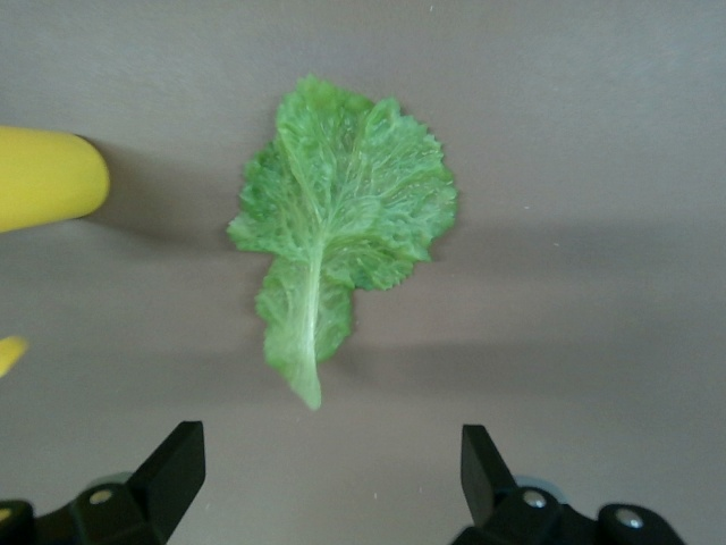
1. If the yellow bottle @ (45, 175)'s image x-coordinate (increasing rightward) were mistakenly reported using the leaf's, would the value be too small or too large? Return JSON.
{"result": "too large"}
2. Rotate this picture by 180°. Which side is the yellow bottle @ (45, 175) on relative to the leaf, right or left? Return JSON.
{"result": "right"}
